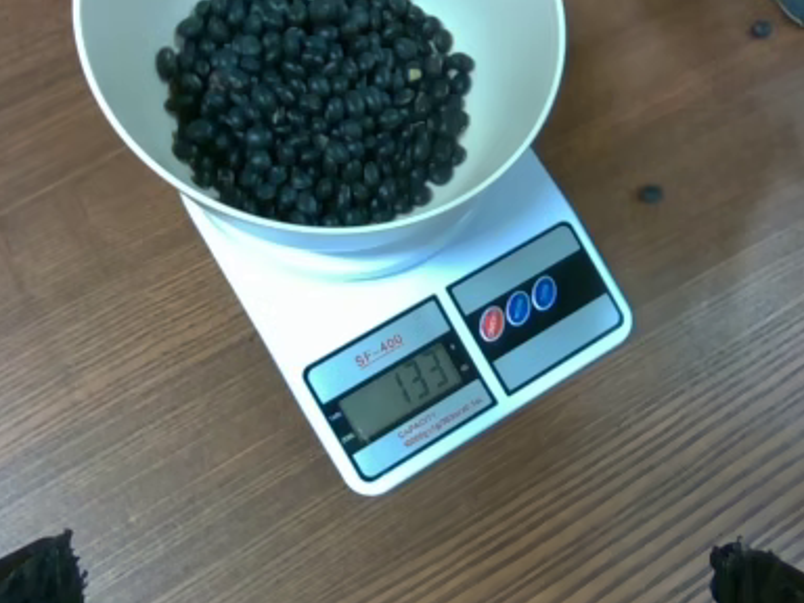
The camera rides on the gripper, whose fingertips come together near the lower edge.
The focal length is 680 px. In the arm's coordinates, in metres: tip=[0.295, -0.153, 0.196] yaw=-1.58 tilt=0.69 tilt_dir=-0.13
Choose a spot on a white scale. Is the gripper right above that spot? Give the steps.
White scale: at (417, 350)
Going straight down, the gripper lands at: (361, 523)
Offset right in the image ≈ 0.022 m
Offset up in the image ≈ 0.073 m
Image right, in the arm's axes = (cos(yaw), sin(yaw)) = (cos(-1.58), sin(-1.58)) = (-0.009, -1.000)
Image up, in the arm's axes = (-sin(yaw), cos(yaw)) = (1.000, -0.009)
Move = offset right × image right + offset up × image up = 0.022 × (-0.009, -1.000) + 0.073 × (1.000, -0.009) = (0.073, -0.023) m
New position = tip + move = (0.295, -0.153) + (0.073, -0.023) = (0.368, -0.176) m
Distance to move = √(0.073² + (-0.023)²) = 0.077 m
Lined up (within 0.02 m)? 0.077 ≥ 0.02, so no
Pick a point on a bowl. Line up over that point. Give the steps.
Bowl: at (497, 1)
Going straight down, the gripper lands at: (361, 523)
Offset right in the image ≈ 0.047 m
Offset up in the image ≈ 0.206 m
Image right, in the arm's axes = (cos(yaw), sin(yaw)) = (cos(-1.58), sin(-1.58)) = (-0.009, -1.000)
Image up, in the arm's axes = (-sin(yaw), cos(yaw)) = (1.000, -0.009)
Move = offset right × image right + offset up × image up = 0.047 × (-0.009, -1.000) + 0.206 × (1.000, -0.009) = (0.206, -0.049) m
New position = tip + move = (0.295, -0.153) + (0.206, -0.049) = (0.501, -0.202) m
Distance to move = √(0.206² + (-0.049)²) = 0.212 m
Lined up before moving (within 0.02 m)? 0.212 ≥ 0.02, so no
